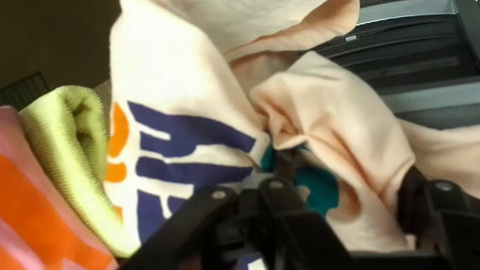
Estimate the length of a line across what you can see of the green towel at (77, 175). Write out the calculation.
Real size ~ 8.0 cm
Edge pixels: (55, 88), (92, 231)
Size in the image = sqrt((92 - 55)**2 + (231 - 88)**2) = 148 px
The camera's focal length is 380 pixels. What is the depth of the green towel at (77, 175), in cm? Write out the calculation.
Distance from the camera = focal length * real size / size in the image = 380 * 8.0 / 148 = 20.5 cm
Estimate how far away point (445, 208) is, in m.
0.11
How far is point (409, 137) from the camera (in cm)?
15.6
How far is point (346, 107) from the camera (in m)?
0.14
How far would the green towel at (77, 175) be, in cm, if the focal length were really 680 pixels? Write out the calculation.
Distance from the camera = focal length * real size / size in the image = 680 * 8.0 / 148 = 36.8 cm
